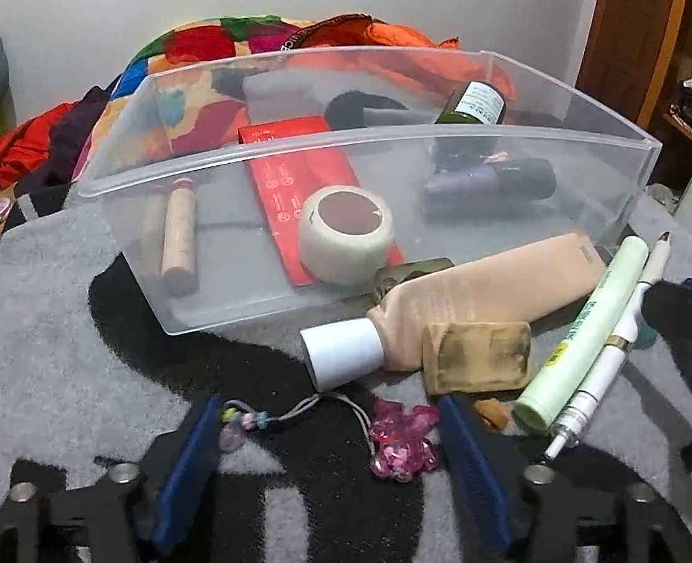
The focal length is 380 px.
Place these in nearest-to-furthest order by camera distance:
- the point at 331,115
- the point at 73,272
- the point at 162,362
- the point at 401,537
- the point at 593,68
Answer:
the point at 401,537
the point at 162,362
the point at 73,272
the point at 331,115
the point at 593,68

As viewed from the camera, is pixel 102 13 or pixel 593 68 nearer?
pixel 102 13

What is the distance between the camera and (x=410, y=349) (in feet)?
0.404

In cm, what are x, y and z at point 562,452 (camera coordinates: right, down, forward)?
(7.6, 5.8, 10.7)

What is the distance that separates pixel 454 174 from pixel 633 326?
9.4 cm

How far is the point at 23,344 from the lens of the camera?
128mm

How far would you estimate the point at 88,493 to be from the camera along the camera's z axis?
6.1 cm

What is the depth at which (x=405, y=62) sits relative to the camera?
0.235 meters

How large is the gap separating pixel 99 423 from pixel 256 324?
0.073 m

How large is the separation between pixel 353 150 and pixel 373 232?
35 mm

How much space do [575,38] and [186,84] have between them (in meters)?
2.535

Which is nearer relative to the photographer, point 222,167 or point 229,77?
point 222,167

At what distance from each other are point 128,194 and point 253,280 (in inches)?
2.17

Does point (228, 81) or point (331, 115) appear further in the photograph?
point (331, 115)

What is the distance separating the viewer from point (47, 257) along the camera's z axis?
168mm

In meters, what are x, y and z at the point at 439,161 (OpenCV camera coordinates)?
(0.031, -0.040, 0.118)

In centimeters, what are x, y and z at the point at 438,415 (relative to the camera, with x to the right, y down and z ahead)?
(3.0, 4.3, 11.4)

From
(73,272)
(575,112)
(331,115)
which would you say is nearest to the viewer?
(73,272)

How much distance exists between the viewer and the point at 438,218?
13.8 cm

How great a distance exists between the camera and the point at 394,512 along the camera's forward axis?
0.095m

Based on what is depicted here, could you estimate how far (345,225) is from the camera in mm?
128

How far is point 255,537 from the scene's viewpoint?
0.087 m

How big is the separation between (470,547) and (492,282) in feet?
0.305
